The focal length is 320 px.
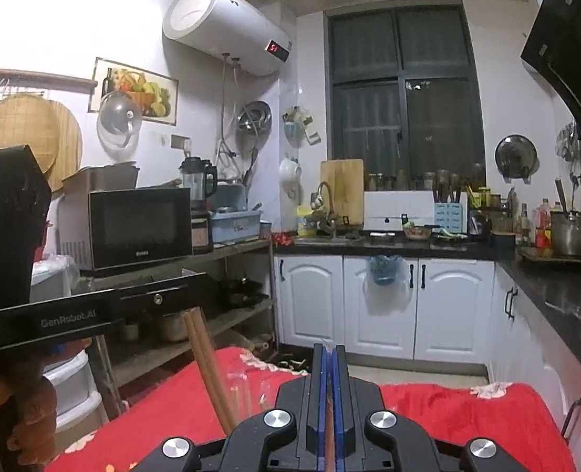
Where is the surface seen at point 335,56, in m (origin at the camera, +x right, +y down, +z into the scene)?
(0.331, -1.513, 2.381)

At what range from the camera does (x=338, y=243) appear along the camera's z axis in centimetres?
184.7

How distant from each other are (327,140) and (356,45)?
0.905 meters

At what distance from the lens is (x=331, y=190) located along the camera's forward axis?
225.7 cm

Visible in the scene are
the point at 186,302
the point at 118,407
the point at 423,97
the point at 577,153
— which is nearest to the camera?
the point at 186,302

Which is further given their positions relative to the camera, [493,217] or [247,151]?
[247,151]

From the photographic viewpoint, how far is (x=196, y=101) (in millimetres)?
1810

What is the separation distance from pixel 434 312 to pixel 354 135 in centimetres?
149.4

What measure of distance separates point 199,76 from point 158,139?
0.534 meters

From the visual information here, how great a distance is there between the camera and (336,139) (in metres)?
2.415

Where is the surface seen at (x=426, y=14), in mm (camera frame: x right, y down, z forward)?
(1005, -1845, 1987)

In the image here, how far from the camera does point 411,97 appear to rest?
7.033 feet

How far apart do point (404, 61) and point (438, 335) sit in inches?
78.67

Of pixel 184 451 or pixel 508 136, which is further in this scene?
pixel 508 136

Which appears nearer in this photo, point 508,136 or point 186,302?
point 186,302

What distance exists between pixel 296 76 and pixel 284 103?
33.2 cm

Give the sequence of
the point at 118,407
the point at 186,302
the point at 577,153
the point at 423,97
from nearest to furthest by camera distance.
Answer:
the point at 186,302 < the point at 118,407 < the point at 577,153 < the point at 423,97

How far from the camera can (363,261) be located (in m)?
1.696

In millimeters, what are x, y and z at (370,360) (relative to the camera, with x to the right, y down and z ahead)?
(461, 727, 1742)

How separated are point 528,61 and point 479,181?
3.113 feet

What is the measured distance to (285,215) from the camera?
226.9 centimetres

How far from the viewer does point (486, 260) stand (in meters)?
1.395

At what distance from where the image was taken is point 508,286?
1090 millimetres
